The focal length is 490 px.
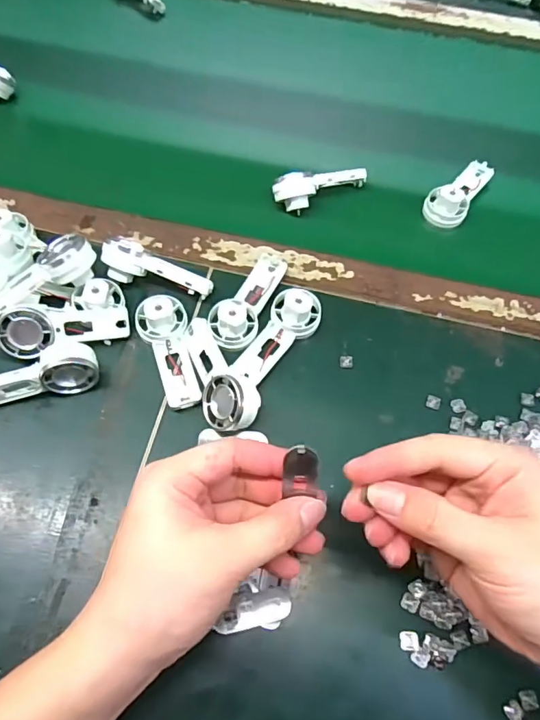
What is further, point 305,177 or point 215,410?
point 305,177

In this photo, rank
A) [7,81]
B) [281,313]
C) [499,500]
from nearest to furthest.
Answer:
[499,500], [281,313], [7,81]

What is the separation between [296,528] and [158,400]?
0.535 ft

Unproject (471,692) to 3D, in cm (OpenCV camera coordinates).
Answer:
(12.2, 20.0, 30.0)

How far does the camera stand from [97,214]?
45.4 cm

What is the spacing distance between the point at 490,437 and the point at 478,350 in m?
0.074

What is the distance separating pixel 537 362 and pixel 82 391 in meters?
0.359

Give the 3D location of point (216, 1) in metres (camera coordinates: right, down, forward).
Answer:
(-0.070, -0.464, 0.637)

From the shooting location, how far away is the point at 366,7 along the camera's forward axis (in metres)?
0.640

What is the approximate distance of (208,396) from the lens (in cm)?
35.9

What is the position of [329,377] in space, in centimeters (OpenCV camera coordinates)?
(4.7, 1.4, 38.9)

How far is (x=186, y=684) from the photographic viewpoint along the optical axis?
0.949 ft

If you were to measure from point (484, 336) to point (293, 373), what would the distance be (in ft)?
0.535

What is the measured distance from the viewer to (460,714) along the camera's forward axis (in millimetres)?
296

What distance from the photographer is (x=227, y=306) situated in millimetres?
380

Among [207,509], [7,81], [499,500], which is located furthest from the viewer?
[7,81]

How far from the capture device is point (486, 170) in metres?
0.497

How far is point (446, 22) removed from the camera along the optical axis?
24.99 inches

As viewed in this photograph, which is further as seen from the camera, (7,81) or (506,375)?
(7,81)

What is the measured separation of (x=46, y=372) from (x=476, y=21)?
2.198ft

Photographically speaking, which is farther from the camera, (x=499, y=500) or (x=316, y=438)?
(x=316, y=438)

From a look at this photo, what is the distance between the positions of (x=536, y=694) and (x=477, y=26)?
71.3 cm

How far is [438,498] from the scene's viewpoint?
0.773ft
